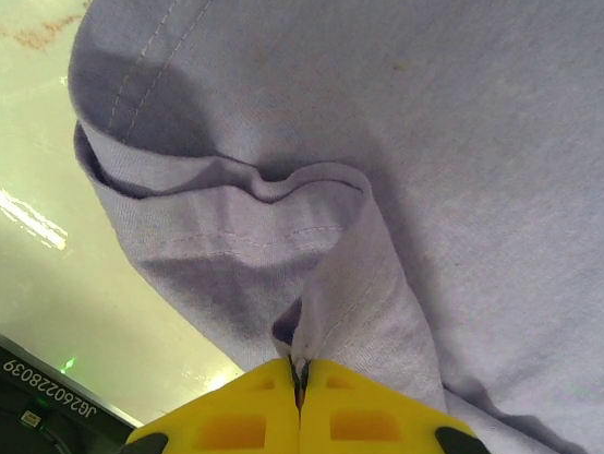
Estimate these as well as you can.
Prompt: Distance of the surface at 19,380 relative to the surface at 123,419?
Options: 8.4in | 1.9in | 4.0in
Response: 1.9in

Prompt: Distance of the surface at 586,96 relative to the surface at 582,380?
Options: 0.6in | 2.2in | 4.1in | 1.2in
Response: 4.1in

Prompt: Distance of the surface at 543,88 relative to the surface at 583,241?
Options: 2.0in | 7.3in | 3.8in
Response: 2.0in

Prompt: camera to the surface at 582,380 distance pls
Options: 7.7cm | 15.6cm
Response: 15.6cm

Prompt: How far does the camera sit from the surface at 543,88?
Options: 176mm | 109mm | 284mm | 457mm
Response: 109mm

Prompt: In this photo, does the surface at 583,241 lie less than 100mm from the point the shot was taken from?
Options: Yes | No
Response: No

